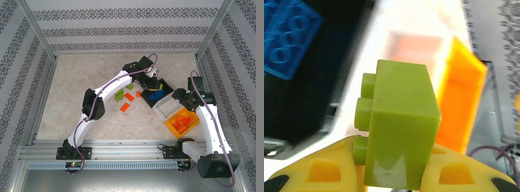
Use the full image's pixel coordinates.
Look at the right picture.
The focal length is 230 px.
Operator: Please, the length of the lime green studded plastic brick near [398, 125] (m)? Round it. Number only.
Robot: 0.04
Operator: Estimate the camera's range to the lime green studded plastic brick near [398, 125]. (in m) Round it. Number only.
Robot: 0.06
